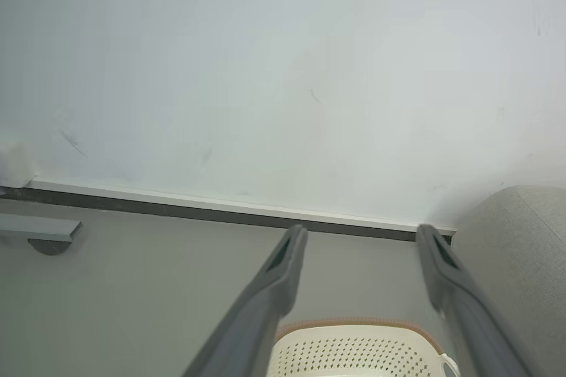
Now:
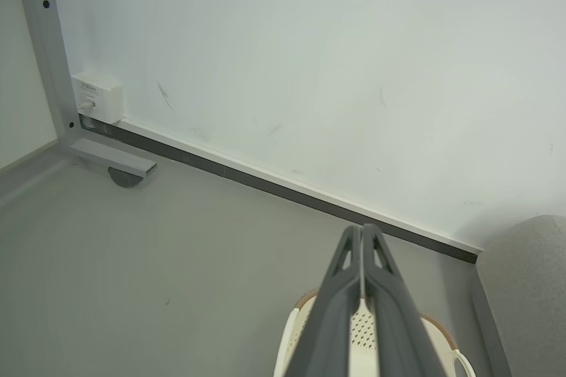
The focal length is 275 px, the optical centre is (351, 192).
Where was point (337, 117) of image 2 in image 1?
[273, 129]
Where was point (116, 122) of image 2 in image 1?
[28, 183]
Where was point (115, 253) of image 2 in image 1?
[52, 335]
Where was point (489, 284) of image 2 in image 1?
[466, 269]
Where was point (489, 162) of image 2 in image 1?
[444, 144]
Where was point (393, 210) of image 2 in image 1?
[358, 211]
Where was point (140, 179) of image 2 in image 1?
[67, 243]
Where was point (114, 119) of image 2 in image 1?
[24, 181]
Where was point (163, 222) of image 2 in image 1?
[102, 286]
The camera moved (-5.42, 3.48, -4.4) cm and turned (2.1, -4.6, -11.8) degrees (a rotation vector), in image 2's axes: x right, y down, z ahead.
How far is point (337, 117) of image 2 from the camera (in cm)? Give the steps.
Same point in image 1: (273, 129)
Lens distortion: small
Corrected for the turn = (273, 129) rotated by (-2.1, 4.6, 11.8) degrees = (310, 128)
Parallax in x = 310 - 337 = -27 px
Pixels from centre = 310 - 351 = -41 px
Depth = (focal length * move right - pixels from centre * move ahead) / parallax = (275 * (-5.42) - (-41) * (-4.4)) / (-27) = (-1490.5 - 180.4) / (-27) = -1670.9 / (-27) = 61.9 cm
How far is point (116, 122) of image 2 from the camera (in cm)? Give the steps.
Same point in image 1: (28, 183)
Lens distortion: too large to triangulate
Depth: about 62.5 cm
